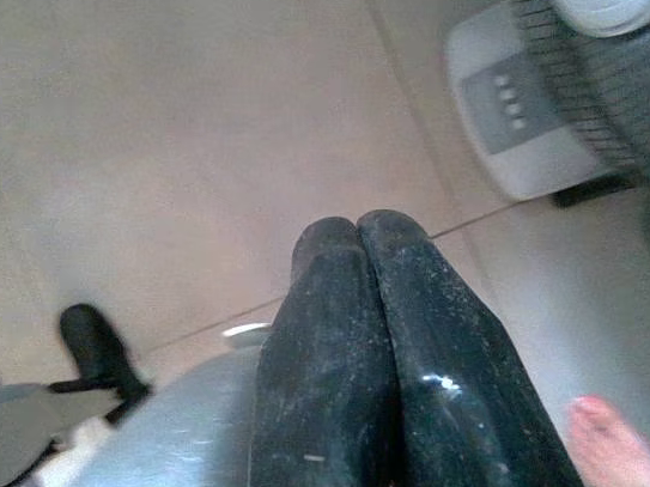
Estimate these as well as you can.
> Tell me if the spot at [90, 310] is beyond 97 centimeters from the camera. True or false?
false
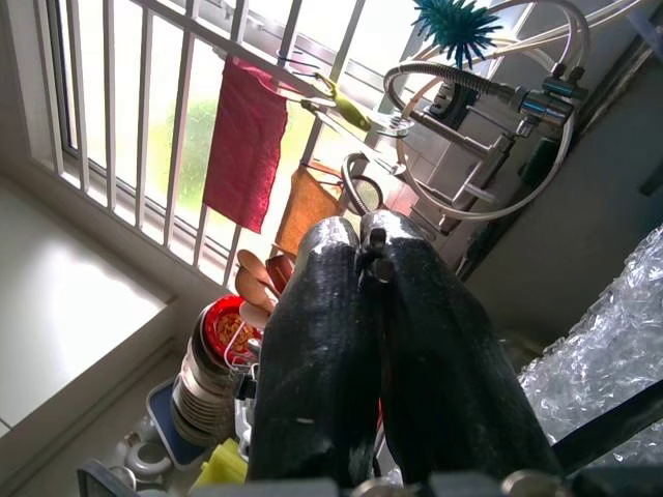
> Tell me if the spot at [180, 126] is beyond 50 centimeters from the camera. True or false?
true
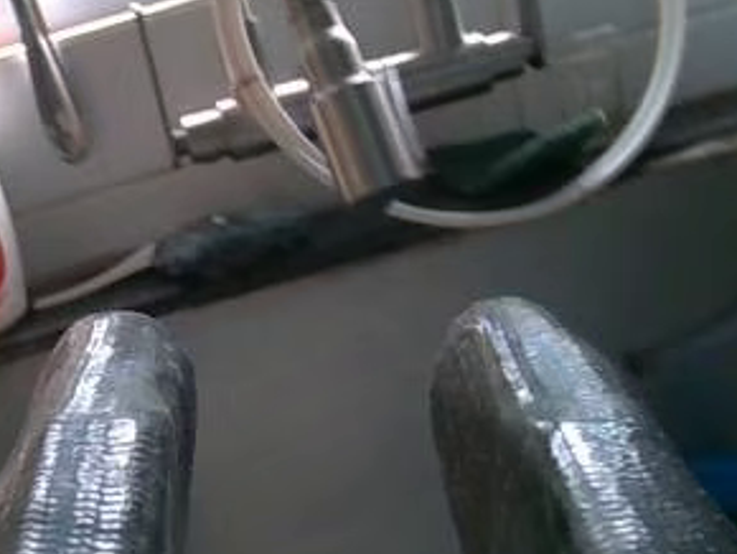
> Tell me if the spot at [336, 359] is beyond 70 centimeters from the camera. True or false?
false
